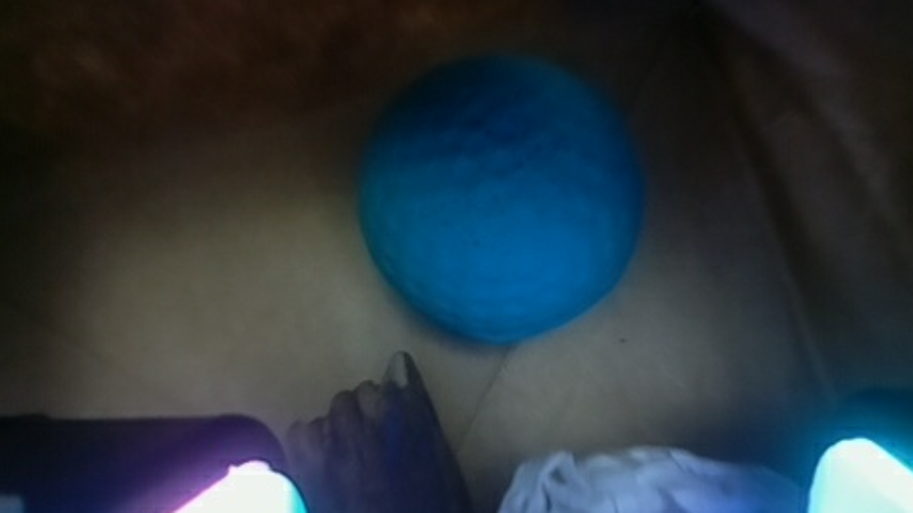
The blue ball located at 501,176 — how wide is it in reality? 4.3 cm
Say the depth of the blue ball located at 501,176. 9.6 cm
